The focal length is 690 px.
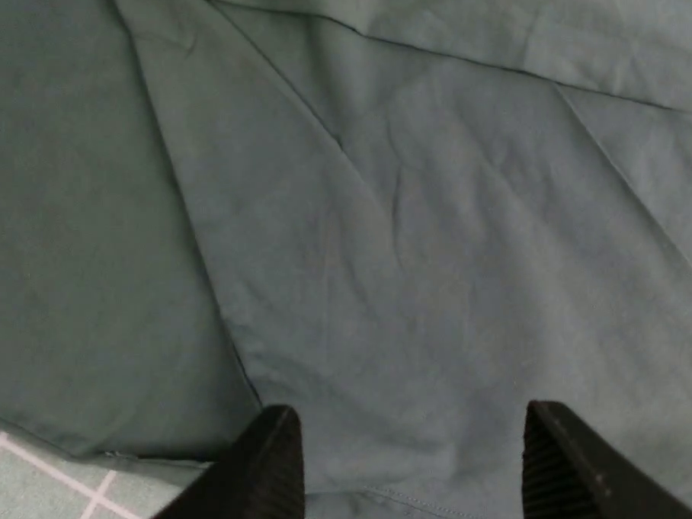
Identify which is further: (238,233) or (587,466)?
(238,233)

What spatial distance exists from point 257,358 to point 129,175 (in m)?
0.10

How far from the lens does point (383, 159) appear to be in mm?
316

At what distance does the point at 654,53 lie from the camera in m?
0.32

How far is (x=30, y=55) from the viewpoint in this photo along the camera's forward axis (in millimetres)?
321

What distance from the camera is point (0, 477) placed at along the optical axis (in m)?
0.30

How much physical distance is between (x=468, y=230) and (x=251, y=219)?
0.10 m

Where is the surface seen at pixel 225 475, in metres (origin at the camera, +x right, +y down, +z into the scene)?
(-0.016, 0.028, 0.090)

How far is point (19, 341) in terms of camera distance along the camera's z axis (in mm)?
310

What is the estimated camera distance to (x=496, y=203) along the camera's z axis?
314 millimetres

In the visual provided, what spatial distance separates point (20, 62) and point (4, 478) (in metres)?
0.18

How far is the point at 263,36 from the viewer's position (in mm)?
322

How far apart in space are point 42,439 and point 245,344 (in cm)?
9.4

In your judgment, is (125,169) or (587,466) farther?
(125,169)

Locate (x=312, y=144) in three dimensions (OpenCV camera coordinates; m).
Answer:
(-0.015, -0.052, 0.317)

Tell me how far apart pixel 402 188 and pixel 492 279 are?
0.06 metres

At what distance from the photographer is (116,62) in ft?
1.05

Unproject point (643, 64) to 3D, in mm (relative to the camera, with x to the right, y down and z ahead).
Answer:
(140, -92, 320)

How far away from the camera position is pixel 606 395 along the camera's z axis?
305mm

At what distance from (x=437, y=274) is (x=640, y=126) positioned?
119mm

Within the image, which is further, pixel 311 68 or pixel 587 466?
pixel 311 68
